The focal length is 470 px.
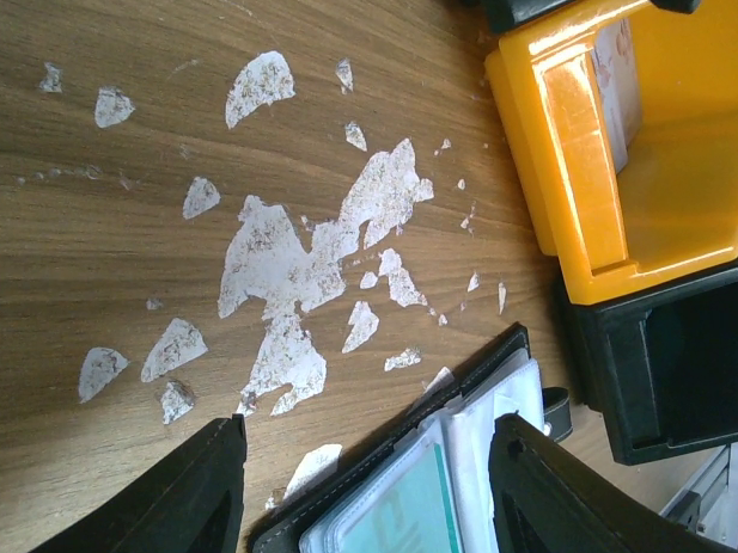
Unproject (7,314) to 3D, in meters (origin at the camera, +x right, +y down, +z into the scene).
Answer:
(-0.072, 0.008, 0.092)

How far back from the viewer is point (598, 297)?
0.667ft

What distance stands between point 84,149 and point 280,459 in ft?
0.321

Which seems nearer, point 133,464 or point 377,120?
point 133,464

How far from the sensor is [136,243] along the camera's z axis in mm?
108

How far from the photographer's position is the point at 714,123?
0.272 m

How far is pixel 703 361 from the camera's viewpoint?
310 millimetres

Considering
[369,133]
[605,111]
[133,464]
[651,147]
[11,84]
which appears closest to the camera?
[11,84]

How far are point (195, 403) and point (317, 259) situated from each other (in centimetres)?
5.4

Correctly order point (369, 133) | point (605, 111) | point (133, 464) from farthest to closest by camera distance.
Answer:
1. point (605, 111)
2. point (369, 133)
3. point (133, 464)

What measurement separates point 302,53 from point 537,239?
0.149 meters

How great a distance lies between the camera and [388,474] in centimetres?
15.7

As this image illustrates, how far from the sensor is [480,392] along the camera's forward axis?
0.193m

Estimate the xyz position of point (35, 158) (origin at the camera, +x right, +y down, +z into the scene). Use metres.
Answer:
(-0.068, -0.024, 0.093)

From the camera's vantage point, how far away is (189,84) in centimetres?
11.4

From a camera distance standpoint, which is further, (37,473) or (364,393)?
(364,393)

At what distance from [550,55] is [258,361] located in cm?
13.9

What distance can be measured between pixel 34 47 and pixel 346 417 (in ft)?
0.419

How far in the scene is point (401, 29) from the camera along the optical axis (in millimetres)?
163

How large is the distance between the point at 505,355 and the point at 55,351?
0.575 feet

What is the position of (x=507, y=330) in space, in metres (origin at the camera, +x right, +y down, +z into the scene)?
(0.066, 0.026, 0.225)

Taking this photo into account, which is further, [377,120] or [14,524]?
[377,120]

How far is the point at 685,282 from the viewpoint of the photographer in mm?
198
